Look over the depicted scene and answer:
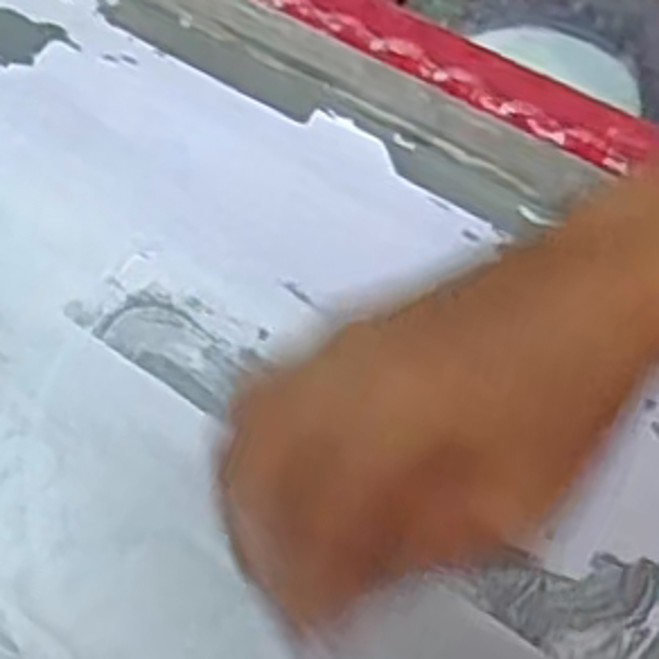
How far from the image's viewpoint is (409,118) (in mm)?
507

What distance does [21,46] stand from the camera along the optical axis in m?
0.55

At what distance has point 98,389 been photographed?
44.0 centimetres

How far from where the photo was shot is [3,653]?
1.249 feet

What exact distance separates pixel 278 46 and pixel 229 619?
0.797 feet

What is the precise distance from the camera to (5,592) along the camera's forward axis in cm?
39.4

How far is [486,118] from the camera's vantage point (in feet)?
1.59

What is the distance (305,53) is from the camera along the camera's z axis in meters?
0.52

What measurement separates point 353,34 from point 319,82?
0.03m

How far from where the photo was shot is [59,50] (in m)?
0.55

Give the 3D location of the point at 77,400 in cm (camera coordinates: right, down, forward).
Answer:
(-8.3, 2.3, 43.7)

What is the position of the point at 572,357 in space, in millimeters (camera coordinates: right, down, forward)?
(64, 7, 366)

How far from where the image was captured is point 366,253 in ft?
1.56

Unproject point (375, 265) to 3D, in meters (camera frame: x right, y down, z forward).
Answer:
(0.016, -0.023, 0.472)
